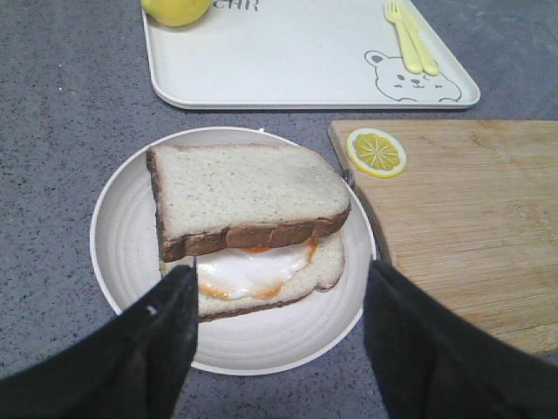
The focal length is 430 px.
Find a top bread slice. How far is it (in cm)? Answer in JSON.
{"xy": [225, 195], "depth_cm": 28.7}
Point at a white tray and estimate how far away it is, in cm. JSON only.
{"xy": [255, 54], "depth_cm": 47.4}
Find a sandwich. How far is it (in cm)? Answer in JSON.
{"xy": [258, 211], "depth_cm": 28.3}
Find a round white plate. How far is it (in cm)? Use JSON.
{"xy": [275, 340], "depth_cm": 27.9}
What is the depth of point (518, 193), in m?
0.408
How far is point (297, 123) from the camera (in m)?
0.422
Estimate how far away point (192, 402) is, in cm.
25.1
